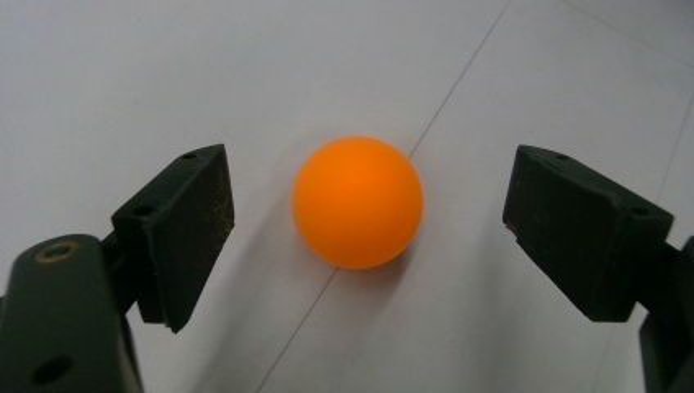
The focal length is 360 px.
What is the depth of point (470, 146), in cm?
14.1
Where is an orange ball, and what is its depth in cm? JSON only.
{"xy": [357, 200], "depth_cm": 9.3}
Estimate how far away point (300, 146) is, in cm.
13.5
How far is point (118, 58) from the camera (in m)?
0.142
